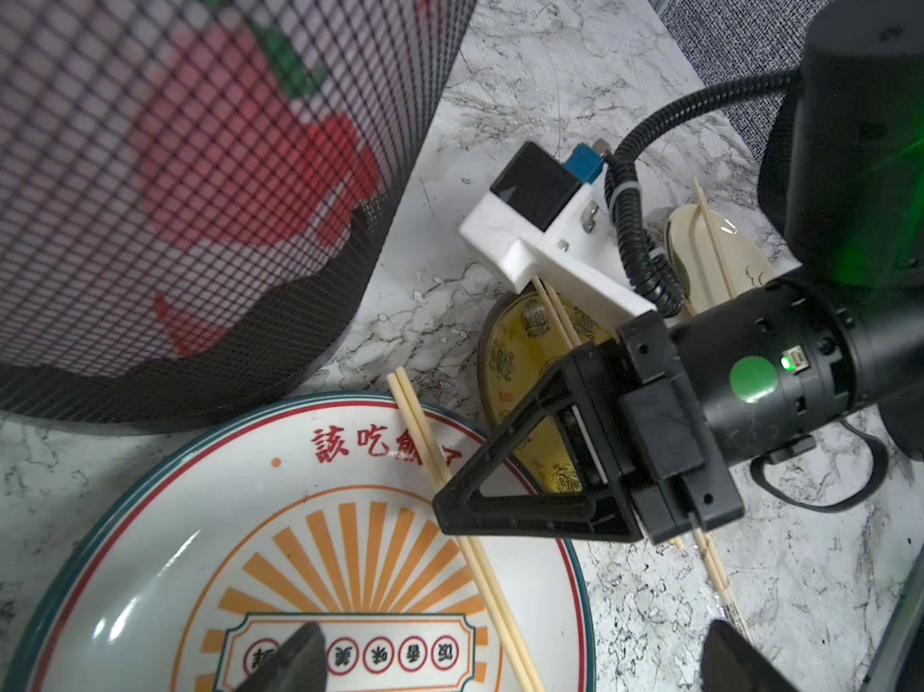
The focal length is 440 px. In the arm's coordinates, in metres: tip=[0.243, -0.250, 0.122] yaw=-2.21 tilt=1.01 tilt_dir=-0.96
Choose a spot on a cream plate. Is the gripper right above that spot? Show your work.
Cream plate: pixel (277, 529)
Going straight down, the gripper lands at: (395, 635)
Gap right in the image ≈ -0.050 m
Gap up in the image ≈ 0.036 m
Image right, in the arm's axes = (cos(yaw), sin(yaw)) = (cos(-2.21), sin(-2.21)) = (-0.597, -0.803)
Image up, in the arm's axes = (-sin(yaw), cos(yaw)) = (0.803, -0.597)
Move = gap right × image right + gap up × image up = -0.050 × (-0.597, -0.803) + 0.036 × (0.803, -0.597) = (0.059, 0.019) m
Target = tip + move = (0.243, -0.250) + (0.059, 0.019) = (0.302, -0.231) m
Distance to move = √(0.059² + 0.019²) = 0.062 m
Lined up (within 0.02 m)? 0.062 ≥ 0.02, so no
